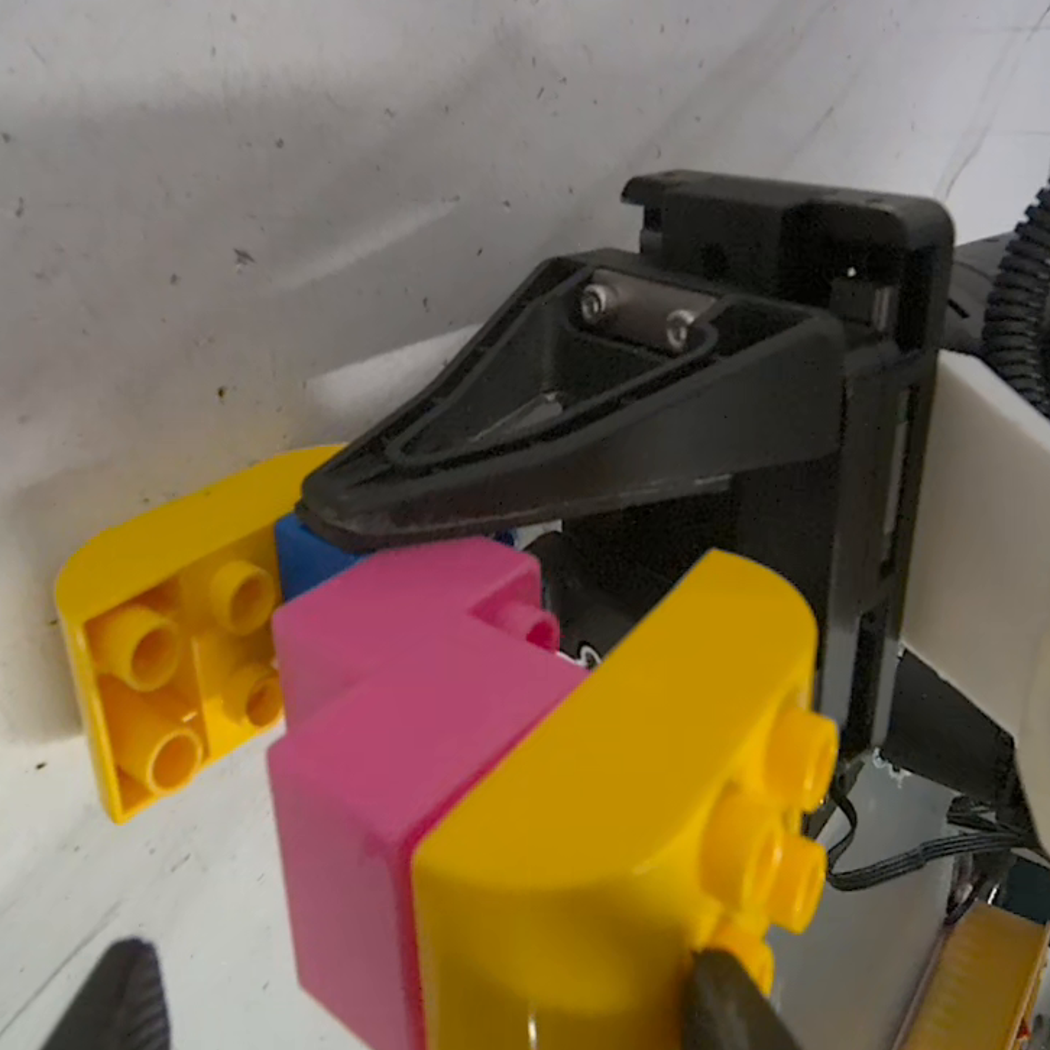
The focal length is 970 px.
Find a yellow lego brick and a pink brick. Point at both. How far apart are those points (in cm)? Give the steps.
Yellow lego brick: at (625, 851), depth ≈ 8.4 cm
Pink brick: at (423, 670), depth ≈ 11.3 cm
Offset across the image ≈ 2.0 cm
Depth offset = 11.3 - 8.4 = 2.9 cm
Straight-line distance = √(offset across the image² + depth offset²) = √(2.0² + 2.9²) = 3.5 cm
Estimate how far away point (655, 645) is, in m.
0.109
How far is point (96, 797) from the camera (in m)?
0.153
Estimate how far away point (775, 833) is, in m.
0.098
